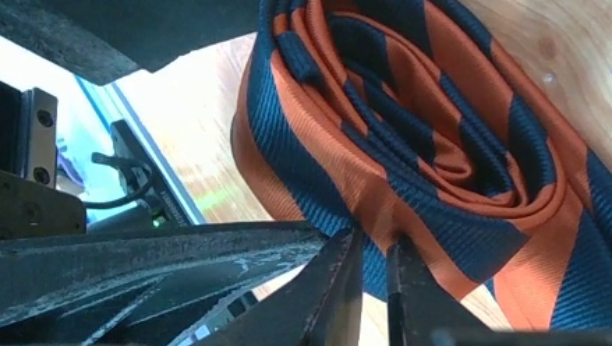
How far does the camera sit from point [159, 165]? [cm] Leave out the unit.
46.5
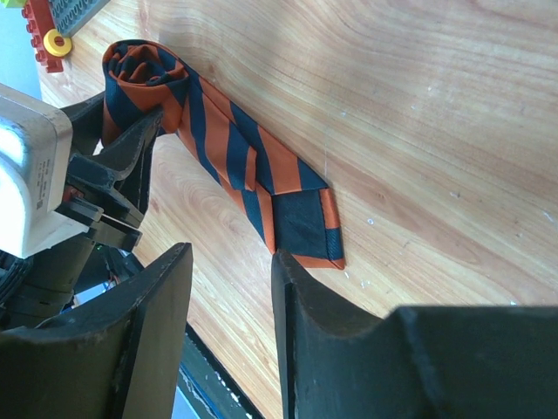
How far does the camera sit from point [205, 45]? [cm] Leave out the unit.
24.6
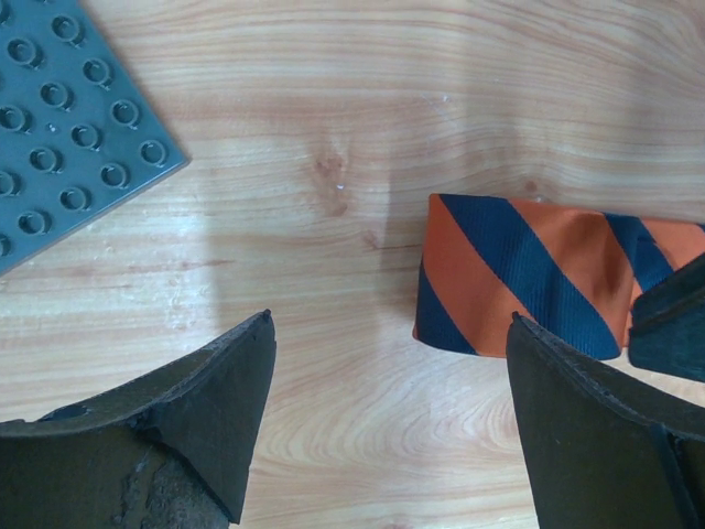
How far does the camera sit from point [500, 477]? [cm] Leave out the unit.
23.0
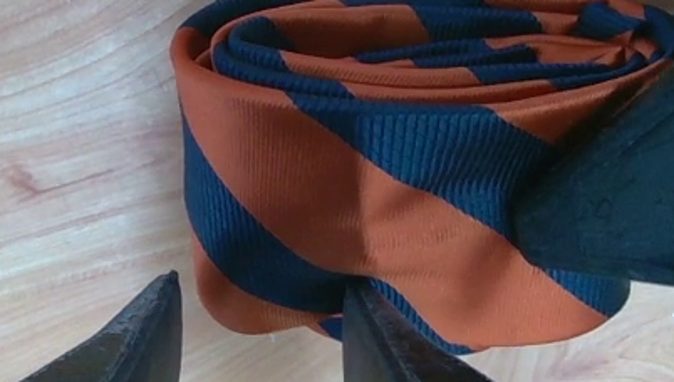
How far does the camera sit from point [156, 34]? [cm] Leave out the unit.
16.1
